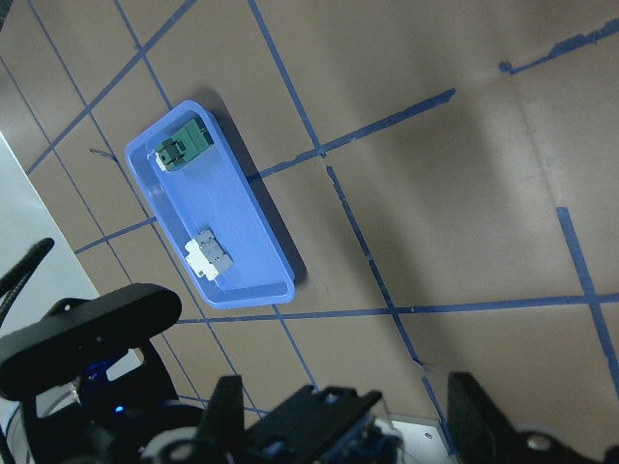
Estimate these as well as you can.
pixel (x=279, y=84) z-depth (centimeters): 55.6
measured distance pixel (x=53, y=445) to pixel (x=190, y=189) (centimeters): 57.1
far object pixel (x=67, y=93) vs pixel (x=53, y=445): pixel (x=67, y=93)
